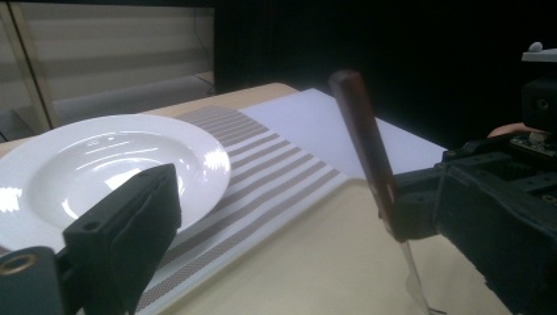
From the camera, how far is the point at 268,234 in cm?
26.8

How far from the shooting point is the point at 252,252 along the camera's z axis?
25.5 cm

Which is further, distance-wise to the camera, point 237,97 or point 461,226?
point 237,97

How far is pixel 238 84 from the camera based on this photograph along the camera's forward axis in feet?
4.656

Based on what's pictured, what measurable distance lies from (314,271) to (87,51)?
142.9 cm

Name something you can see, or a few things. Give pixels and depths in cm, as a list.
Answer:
- fork (367, 151): 13.5 cm

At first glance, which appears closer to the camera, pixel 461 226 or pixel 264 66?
pixel 461 226

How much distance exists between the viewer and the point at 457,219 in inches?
3.28

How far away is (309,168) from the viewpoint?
0.389 metres

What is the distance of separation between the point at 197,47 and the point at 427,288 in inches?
65.27

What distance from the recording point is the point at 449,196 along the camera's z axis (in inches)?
3.39

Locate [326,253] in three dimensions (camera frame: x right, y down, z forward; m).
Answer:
(0.046, 0.092, 0.272)

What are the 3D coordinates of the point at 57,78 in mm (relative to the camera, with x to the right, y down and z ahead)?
(-944, -340, 1204)

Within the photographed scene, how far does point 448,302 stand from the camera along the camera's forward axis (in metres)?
0.250

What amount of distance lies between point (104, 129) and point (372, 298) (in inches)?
13.31

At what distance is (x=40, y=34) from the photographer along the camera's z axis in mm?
1099

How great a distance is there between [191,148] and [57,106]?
4.493 feet
